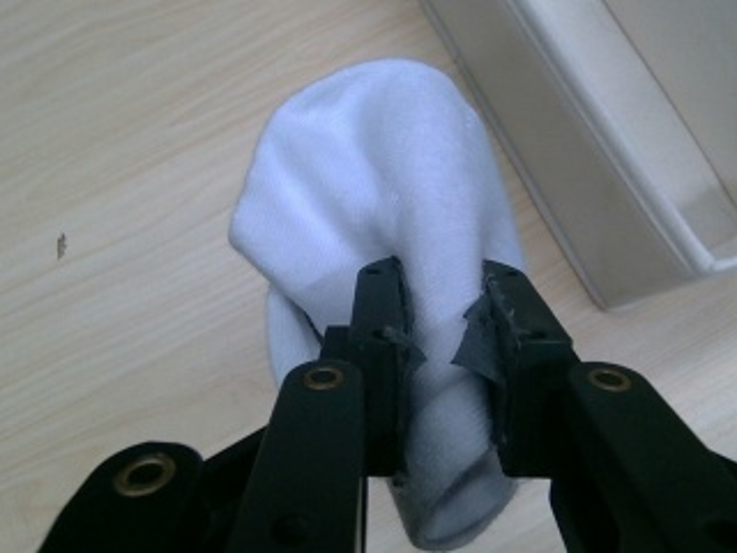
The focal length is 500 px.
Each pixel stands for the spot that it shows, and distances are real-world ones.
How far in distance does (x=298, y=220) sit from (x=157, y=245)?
214 mm

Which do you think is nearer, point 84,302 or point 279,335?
point 279,335

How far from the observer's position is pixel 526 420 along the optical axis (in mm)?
79

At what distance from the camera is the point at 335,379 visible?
0.074m

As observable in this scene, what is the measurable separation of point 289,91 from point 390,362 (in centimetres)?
28.5

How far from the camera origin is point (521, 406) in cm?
7.9

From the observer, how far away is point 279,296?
16.1 centimetres

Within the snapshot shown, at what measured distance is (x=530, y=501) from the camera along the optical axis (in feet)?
0.892

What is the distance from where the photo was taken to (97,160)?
32.7 cm

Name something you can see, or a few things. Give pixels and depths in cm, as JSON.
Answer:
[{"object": "sock", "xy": [385, 194], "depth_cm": 11.3}]

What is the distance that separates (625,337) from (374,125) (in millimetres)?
233

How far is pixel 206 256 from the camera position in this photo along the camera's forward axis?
0.310 meters

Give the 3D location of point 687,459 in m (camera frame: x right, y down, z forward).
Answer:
(0.037, 0.021, 0.055)

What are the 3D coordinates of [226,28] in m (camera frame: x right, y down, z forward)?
(-0.094, -0.165, 0.337)

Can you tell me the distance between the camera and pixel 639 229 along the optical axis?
8.31 inches

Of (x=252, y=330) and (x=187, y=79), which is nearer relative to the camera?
(x=252, y=330)

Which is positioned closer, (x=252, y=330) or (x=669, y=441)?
(x=669, y=441)

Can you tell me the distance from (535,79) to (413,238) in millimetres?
174
